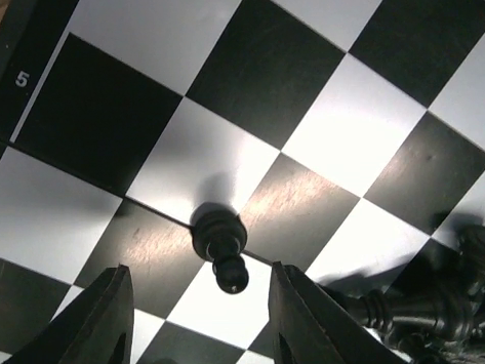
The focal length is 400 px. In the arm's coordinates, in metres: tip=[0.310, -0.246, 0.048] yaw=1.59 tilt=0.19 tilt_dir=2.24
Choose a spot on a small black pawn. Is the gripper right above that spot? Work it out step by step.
Small black pawn: pixel (219, 236)
Spot straight below the gripper: (190, 239)
Error right in the image: about 0.008 m
Error up in the image: about 0.003 m
Image right, in the arm's axes = (cos(yaw), sin(yaw)) = (cos(1.59), sin(1.59)) = (-0.019, 1.000)
Image up, in the arm's axes = (-sin(yaw), cos(yaw)) = (-1.000, -0.019)
Move = error right * image right + error up * image up = 0.008 * (-0.019, 1.000) + 0.003 * (-1.000, -0.019) = (-0.003, 0.008) m
New position = tip + move = (0.310, -0.246) + (-0.003, 0.008) = (0.307, -0.238) m
Length of the move = sqrt((-0.003)^2 + 0.008^2) = 0.009 m
Lined up (within 0.02 m)? 0.009 < 0.02, so yes
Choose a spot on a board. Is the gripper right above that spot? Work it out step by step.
Board: pixel (311, 73)
Spot straight below the gripper: (190, 239)
Error right in the image: about 0.033 m
Error up in the image: about 0.047 m
Image right, in the arm's axes = (cos(yaw), sin(yaw)) = (cos(1.59), sin(1.59)) = (-0.019, 1.000)
Image up, in the arm's axes = (-sin(yaw), cos(yaw)) = (-1.000, -0.019)
Move = error right * image right + error up * image up = 0.033 * (-0.019, 1.000) + 0.047 * (-1.000, -0.019) = (-0.048, 0.032) m
New position = tip + move = (0.310, -0.246) + (-0.048, 0.032) = (0.262, -0.214) m
Length of the move = sqrt((-0.048)^2 + 0.032^2) = 0.058 m
Lined up (within 0.02 m)? 0.058 >= 0.02, so no
